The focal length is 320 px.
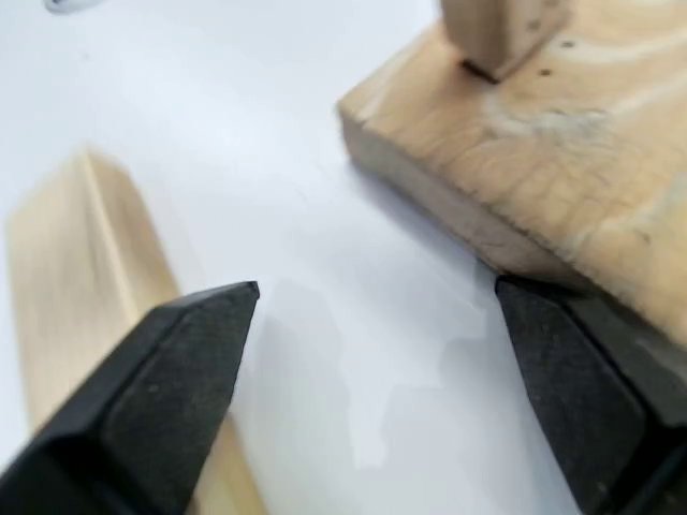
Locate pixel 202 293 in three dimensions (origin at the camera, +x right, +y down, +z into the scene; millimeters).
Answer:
(-38, 5, 81)

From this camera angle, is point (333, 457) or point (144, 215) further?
point (144, 215)

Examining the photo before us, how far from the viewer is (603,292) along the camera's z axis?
6.9 centimetres

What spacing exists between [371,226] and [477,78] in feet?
0.173

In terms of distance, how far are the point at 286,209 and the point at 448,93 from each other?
0.068 metres

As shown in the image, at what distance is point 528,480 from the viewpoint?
81 millimetres

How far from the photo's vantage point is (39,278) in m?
0.113

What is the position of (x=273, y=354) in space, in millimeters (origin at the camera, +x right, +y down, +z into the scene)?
(-26, 26, 105)

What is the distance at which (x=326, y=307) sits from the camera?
10.8 cm

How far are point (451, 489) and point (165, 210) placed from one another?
0.461 feet

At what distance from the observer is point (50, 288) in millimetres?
110

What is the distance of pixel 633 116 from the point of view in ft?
0.248

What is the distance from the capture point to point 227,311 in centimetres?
8.2

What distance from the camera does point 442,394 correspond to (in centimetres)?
9.2

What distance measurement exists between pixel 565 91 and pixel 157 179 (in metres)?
0.151

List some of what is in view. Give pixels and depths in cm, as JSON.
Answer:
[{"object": "loose leg", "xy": [76, 280], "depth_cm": 10.7}]

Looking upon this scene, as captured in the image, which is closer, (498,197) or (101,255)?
(498,197)

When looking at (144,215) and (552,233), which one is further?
(144,215)
